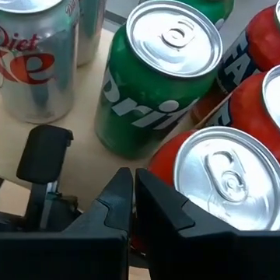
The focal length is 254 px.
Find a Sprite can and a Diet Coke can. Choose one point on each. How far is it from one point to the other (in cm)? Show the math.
Sprite can: pixel (158, 74), depth ≈ 12.8 cm
Diet Coke can: pixel (26, 58), depth ≈ 14.6 cm
Gap across the image ≈ 7.5 cm
Depth gap = 14.6 - 12.8 = 1.8 cm
Straight-line distance = sqrt(gap across the image^2 + depth gap^2) = sqrt(7.5^2 + 1.8^2) = 7.7 cm
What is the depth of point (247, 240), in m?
0.034
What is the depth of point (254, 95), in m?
0.138
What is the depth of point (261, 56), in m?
0.167
